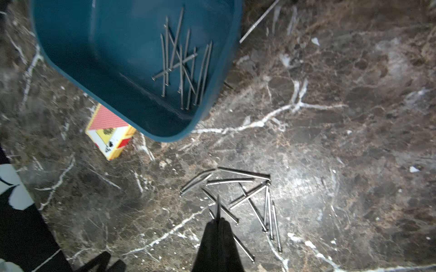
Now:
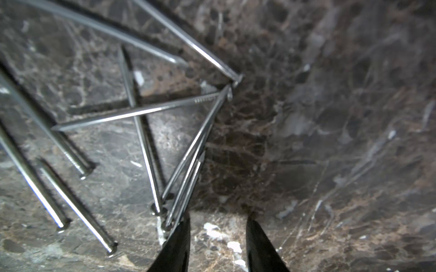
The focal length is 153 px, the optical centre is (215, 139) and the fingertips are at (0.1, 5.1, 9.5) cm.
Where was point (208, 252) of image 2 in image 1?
[298, 252]
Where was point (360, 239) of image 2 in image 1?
[377, 220]
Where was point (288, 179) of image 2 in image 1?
[308, 201]
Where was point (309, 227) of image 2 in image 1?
[339, 221]
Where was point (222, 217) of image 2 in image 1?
[293, 227]
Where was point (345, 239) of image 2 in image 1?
[367, 223]
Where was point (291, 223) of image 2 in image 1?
[328, 221]
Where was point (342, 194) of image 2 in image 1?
[339, 199]
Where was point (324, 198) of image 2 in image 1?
[332, 204]
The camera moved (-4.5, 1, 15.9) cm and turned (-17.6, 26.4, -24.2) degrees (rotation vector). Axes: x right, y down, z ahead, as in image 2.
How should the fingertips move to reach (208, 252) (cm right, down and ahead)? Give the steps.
Match in image 1: (298, 252)
Lens distortion: small, but non-square pixels can throw off triangulation
Depth by eye ≈ 11.0 cm
Right of the camera ≈ -0.5 cm
Down from the camera ≈ 7.6 cm
Offset = (right, down, depth) - fingertips = (-0.5, 7.6, 11.0) - (0.1, 5.1, 9.5) = (-0.6, 2.5, 1.5) cm
Between the fingers? no
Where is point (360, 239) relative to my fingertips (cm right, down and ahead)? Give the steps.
Match in image 1: (377, 220)
Lens distortion: small
Corrected for the turn = (377, 220) rotated by (17.6, -26.4, 24.2) degrees = (242, 183)
Disparity in x = 242 - 360 = -118 px
Pixels from centre = 242 - 215 = 27 px
Depth = (focal length × move right - pixels from centre × move ahead) / disparity = (153 × (-4.5) - 27 × 15.9) / (-118) = (-688.5 - 429.3) / (-118) = -1117.8 / (-118) = 9.5 cm
Right of the camera ≈ 9.0 cm
Down from the camera ≈ 5.8 cm
Offset = (right, down, depth) - fingertips = (9.0, 5.8, 9.5) - (0.1, 5.1, 9.5) = (8.9, 0.7, 0.0) cm
Between the fingers? no
